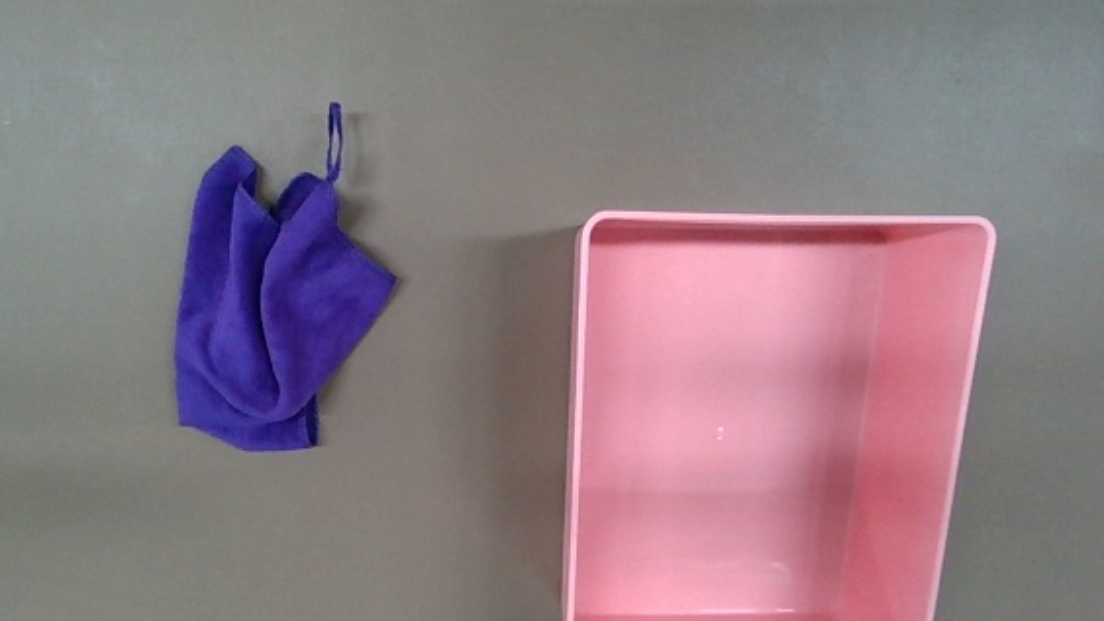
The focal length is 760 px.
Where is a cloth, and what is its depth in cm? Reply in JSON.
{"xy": [283, 294], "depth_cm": 50.8}
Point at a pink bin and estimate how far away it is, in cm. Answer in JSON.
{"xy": [775, 363], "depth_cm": 55.1}
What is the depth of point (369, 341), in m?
0.55
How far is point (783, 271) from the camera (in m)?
0.54
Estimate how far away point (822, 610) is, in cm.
59.8
